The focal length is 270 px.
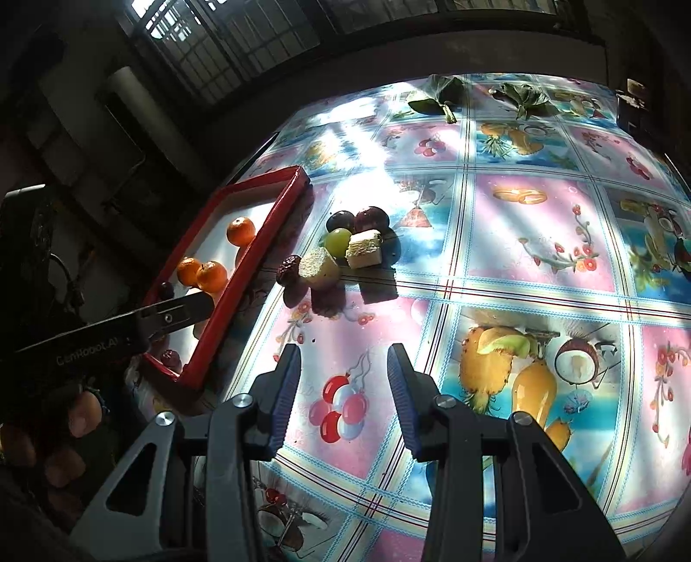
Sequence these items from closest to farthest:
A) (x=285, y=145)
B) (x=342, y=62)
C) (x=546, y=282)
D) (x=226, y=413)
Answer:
(x=226, y=413)
(x=546, y=282)
(x=285, y=145)
(x=342, y=62)

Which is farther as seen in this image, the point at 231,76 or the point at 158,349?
the point at 231,76

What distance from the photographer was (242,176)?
0.488m

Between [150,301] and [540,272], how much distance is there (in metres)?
0.451

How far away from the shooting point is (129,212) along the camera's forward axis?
122.9 cm

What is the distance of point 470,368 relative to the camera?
0.447 ft

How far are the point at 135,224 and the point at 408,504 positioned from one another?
73.38 inches

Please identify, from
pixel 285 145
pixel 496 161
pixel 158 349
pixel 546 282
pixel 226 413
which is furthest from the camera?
pixel 285 145

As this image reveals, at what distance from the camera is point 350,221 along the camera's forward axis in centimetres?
22.6

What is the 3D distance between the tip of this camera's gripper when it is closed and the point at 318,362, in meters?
0.057

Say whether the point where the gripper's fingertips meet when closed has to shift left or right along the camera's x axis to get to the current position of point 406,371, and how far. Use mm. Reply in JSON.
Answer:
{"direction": "right", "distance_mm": 24}

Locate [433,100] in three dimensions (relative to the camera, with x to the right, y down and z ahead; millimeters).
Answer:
(148, -301, 339)

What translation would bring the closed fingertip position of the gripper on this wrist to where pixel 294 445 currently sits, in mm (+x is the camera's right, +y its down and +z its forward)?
(-32, 68, 19)

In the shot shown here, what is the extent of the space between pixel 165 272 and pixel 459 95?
1.801 ft

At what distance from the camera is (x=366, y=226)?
0.705ft

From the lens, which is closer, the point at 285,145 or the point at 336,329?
the point at 336,329

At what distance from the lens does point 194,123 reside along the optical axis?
5.004 feet

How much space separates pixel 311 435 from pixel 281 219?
0.221 m

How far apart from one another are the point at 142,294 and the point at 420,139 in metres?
1.870

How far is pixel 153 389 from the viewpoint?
0.767 ft

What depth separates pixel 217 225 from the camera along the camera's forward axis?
0.386m

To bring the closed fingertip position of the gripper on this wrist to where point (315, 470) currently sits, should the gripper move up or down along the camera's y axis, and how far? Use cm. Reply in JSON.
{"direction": "down", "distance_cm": 7.7}

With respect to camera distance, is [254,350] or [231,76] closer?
[254,350]

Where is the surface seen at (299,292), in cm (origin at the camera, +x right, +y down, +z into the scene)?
(-3.7, 0.7, 22.7)

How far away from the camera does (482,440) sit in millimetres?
64

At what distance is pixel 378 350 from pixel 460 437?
0.106 m

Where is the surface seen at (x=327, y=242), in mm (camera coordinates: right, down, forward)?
(-13, -36, 220)
